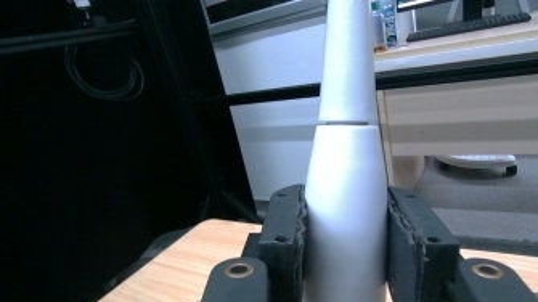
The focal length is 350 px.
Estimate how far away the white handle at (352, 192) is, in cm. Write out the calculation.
True size ≈ 2.2 cm
Edges: (305, 191), (385, 194)
Size in the image = √((385 - 305)² + (194 - 191)²) = 80 px
Depth = focal length × true size / size in the image = 350 × 2.2 / 80 = 9.6 cm
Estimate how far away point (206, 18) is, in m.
1.282
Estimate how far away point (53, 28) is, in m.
1.088
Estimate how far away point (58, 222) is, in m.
1.128
